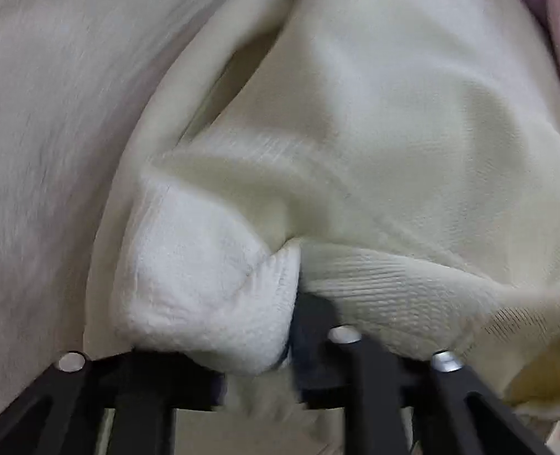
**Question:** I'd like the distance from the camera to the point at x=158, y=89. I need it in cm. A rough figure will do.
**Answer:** 14

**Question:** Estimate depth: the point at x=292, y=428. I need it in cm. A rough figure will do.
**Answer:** 16

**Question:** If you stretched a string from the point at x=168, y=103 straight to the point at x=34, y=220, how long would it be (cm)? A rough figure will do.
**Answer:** 8

